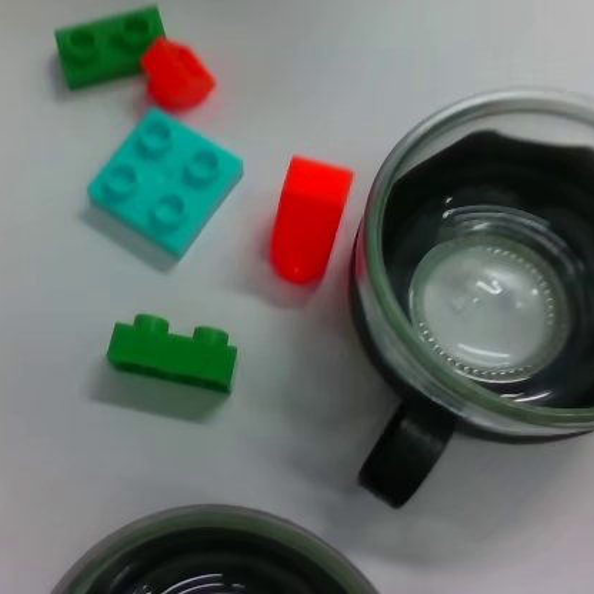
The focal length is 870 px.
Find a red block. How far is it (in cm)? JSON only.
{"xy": [309, 214], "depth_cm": 21.4}
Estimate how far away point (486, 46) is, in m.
0.255
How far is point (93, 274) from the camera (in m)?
0.239
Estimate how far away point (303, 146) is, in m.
0.248
